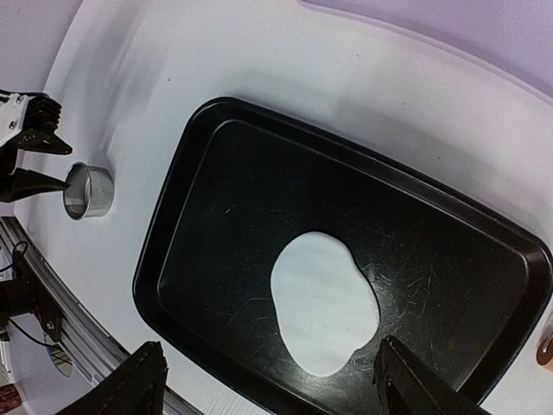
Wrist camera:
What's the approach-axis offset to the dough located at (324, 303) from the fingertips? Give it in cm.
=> 11.3 cm
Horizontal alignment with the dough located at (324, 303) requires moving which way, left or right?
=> right
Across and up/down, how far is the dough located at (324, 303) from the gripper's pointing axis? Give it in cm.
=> 4.7 cm right / 8.5 cm down
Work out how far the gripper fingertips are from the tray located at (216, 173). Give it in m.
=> 0.206 m
